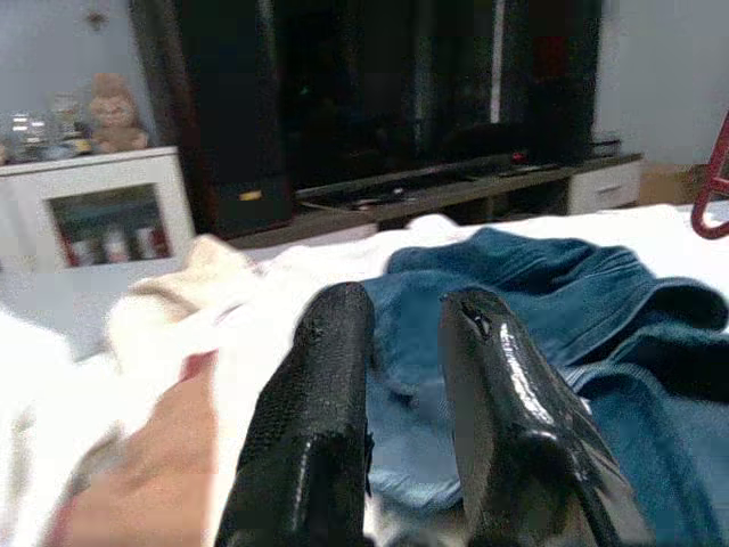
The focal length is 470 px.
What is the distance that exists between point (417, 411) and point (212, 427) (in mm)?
118

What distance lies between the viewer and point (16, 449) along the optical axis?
0.848 ft

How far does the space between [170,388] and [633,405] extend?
258mm

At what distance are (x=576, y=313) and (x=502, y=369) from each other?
20.1cm

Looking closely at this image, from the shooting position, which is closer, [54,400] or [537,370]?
[537,370]

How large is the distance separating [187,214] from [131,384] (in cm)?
99.6

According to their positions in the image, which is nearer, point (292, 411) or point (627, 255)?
point (292, 411)

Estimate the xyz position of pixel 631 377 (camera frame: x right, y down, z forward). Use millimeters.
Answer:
(87, 35, 152)

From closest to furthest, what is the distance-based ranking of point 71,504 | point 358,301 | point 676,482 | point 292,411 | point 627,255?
1. point 292,411
2. point 358,301
3. point 676,482
4. point 71,504
5. point 627,255

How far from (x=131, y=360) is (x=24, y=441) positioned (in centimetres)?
9.3

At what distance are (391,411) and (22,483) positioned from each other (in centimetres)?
18.9

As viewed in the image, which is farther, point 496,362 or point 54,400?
point 54,400

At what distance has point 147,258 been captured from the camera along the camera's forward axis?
127.2 cm

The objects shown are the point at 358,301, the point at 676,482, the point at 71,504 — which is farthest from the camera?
the point at 71,504

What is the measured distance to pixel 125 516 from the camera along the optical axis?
0.20 metres

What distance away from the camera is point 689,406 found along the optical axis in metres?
0.20

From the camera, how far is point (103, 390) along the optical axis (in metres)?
0.33

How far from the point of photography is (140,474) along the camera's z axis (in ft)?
0.72

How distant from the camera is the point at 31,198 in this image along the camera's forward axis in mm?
1055

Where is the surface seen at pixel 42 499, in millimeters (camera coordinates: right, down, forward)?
(-157, 109, 218)

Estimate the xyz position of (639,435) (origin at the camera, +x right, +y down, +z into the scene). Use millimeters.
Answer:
(87, 52, 147)

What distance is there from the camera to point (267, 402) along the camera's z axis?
0.220 ft

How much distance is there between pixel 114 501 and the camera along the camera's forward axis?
20.7 centimetres
